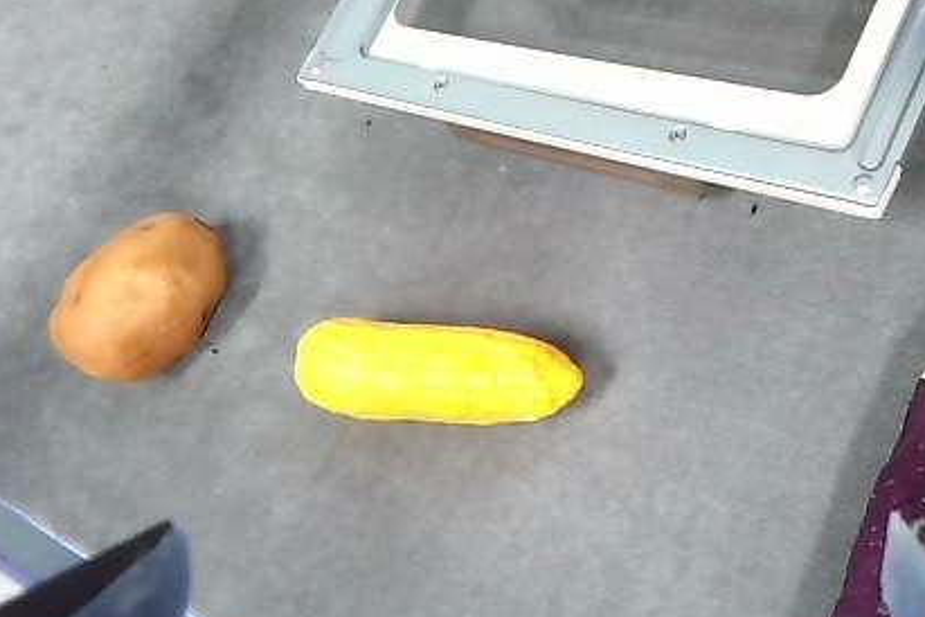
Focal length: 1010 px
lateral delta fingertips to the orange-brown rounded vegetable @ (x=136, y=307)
left by 20 cm
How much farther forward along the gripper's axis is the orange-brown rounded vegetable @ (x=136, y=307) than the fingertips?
approximately 34 cm
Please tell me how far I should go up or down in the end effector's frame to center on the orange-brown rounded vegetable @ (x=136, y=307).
down by 8 cm
